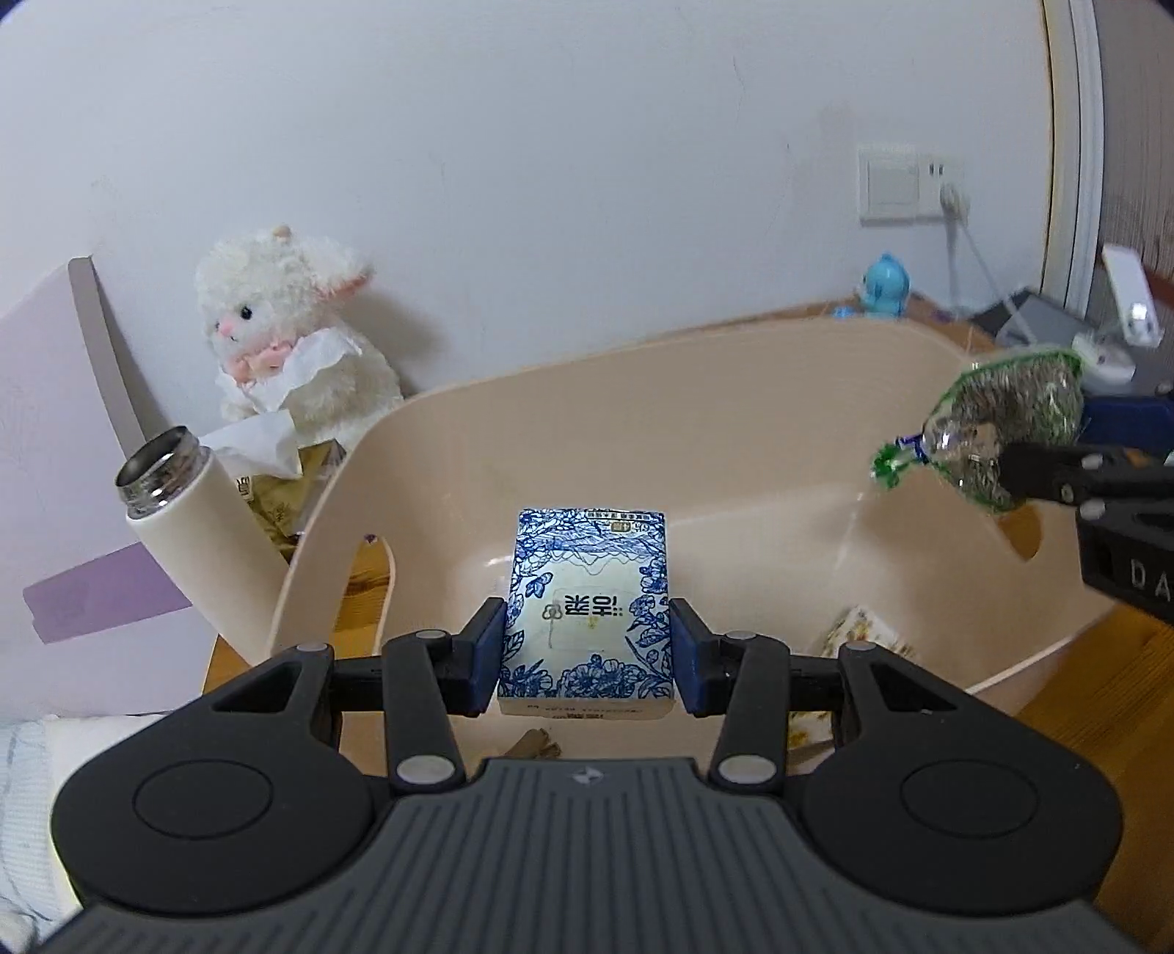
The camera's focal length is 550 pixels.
Out of the blue-patterned box and the beige bin, the one further from the camera is the beige bin.
The width across the blue-patterned box works out to 42 millimetres.
As the crow flies, the beige bin at (x=752, y=435) to the blue-patterned box at (x=585, y=650) is 195 millimetres.
